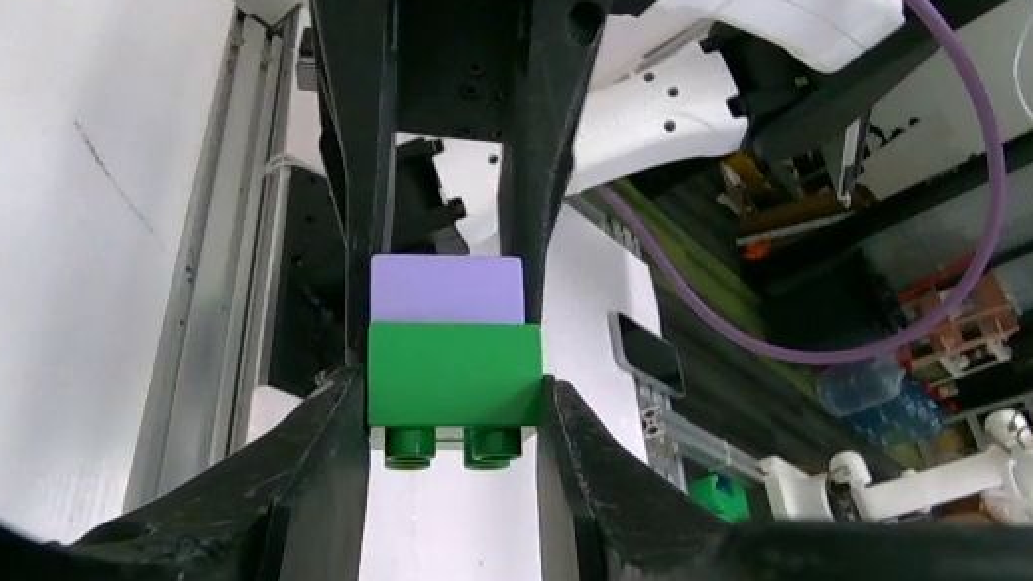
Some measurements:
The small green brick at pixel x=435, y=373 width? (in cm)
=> approximately 1.9 cm
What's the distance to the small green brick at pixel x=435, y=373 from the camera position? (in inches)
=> approximately 5.5 in
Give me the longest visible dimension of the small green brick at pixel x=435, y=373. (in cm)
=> approximately 3.1 cm
